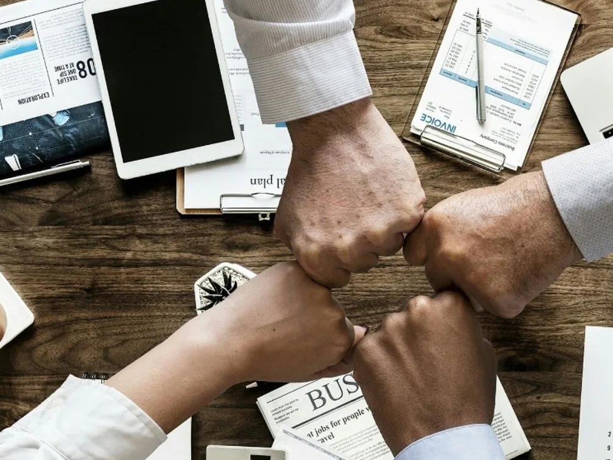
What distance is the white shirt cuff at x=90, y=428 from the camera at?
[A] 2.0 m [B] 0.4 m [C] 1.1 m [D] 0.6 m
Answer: C
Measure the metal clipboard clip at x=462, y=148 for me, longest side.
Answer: 0.1 m
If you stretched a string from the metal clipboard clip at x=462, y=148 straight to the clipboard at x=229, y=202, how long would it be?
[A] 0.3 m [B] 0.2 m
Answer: A
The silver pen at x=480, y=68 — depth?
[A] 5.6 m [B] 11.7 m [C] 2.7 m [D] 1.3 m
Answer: D
